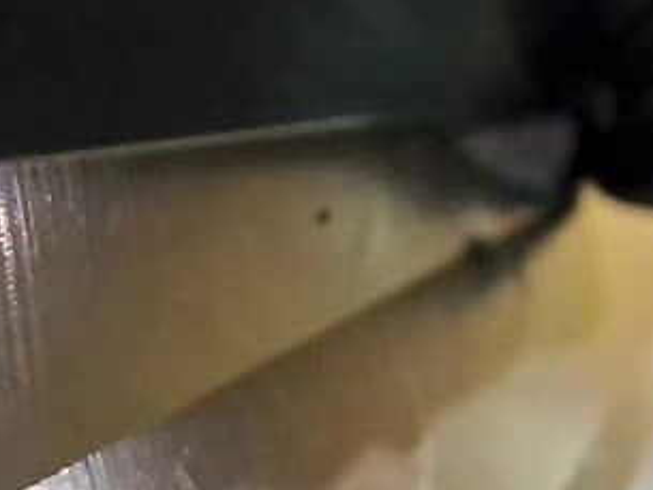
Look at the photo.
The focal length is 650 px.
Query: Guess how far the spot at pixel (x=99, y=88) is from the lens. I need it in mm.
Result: 50 millimeters
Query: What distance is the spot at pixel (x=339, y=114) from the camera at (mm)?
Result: 67 millimeters
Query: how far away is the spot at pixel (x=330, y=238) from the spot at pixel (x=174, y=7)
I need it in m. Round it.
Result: 0.03 meters
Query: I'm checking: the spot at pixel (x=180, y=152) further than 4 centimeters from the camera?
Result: Yep
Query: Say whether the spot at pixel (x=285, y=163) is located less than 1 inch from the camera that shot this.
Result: Nope
